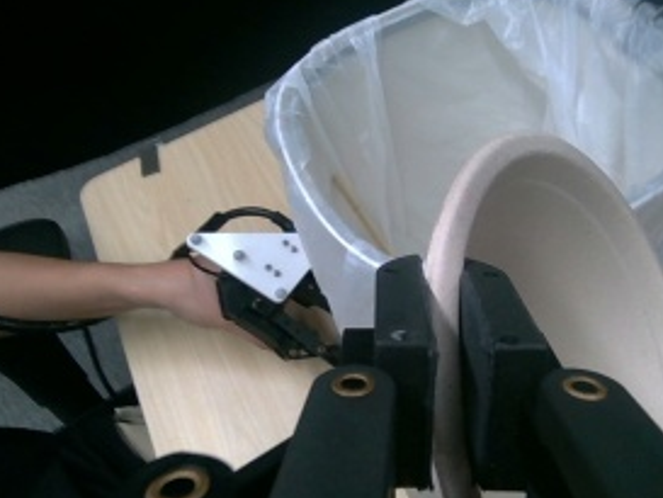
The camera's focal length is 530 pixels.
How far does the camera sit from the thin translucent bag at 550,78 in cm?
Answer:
31.7cm or so.
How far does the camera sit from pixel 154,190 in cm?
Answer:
61.3cm or so.
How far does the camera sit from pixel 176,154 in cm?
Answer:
63.9cm or so.
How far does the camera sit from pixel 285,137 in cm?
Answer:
27.2cm or so.
